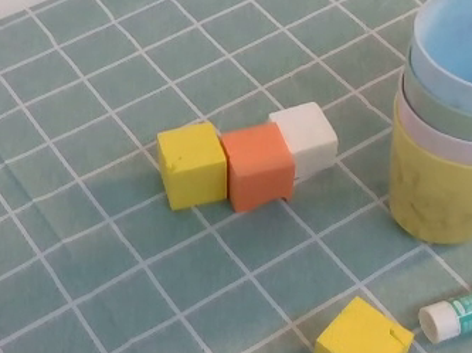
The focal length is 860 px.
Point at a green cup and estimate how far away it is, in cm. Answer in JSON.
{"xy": [458, 124], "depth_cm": 41.2}
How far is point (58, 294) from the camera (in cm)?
49.5
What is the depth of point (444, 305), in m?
0.459
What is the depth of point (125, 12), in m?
0.647
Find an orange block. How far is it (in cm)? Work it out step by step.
Position in the image: (260, 159)
Edges: (250, 128), (267, 201)
Size in the image = √((267 - 250)² + (201 - 128)²) = 75 px
Physical size ≈ 4.5 cm
Depth = focal length · physical size / size in the image = 860 · 4.5 / 75 = 51.6 cm
